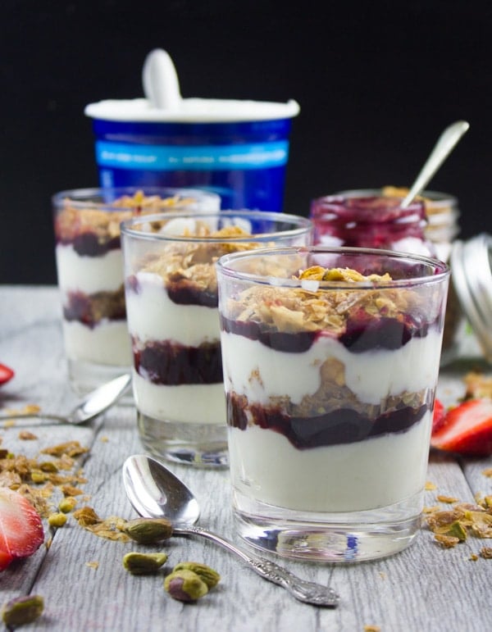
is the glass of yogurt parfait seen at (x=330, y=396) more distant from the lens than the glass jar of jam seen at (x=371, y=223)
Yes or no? No
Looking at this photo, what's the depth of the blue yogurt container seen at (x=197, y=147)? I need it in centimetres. Estimated at 74.2 centimetres.
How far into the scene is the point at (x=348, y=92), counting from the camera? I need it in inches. The depth is 38.1 inches.
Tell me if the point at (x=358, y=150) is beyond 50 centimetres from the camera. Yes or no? Yes
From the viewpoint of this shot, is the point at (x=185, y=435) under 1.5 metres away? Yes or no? Yes
